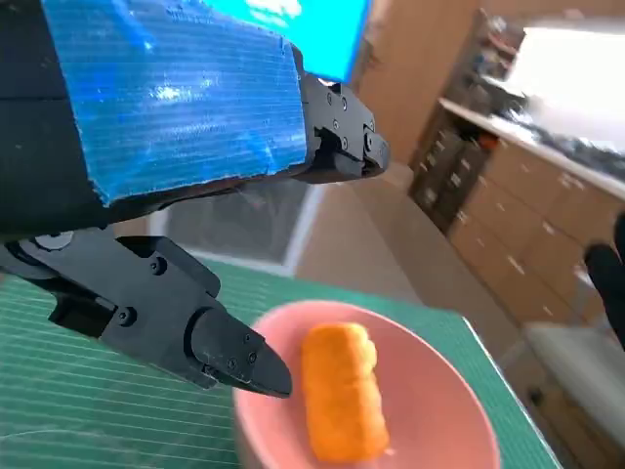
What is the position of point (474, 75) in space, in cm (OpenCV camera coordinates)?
(132.0, -130.6, 308.0)

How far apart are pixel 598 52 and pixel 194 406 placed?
2.738 meters

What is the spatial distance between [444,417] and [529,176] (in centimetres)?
221.7

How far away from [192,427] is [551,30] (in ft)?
9.504

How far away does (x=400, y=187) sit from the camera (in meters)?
3.666

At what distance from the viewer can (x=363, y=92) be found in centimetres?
331.6

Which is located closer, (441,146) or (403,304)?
(403,304)

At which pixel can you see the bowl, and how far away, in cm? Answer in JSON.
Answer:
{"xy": [438, 401], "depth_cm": 32.6}

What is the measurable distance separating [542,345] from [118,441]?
4.189 ft

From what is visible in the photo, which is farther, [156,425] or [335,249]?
[335,249]

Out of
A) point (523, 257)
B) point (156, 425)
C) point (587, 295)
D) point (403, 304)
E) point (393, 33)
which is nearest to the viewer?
point (156, 425)

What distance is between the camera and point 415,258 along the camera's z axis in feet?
7.909

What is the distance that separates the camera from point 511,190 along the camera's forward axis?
2272 millimetres

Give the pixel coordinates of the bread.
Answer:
[339, 391]

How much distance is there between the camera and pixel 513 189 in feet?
7.401

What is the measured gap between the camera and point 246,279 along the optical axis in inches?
20.12

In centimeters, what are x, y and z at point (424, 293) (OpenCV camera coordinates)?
(60.6, 30.3, 205.2)

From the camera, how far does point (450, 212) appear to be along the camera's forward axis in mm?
2890

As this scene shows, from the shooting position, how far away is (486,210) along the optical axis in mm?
2433
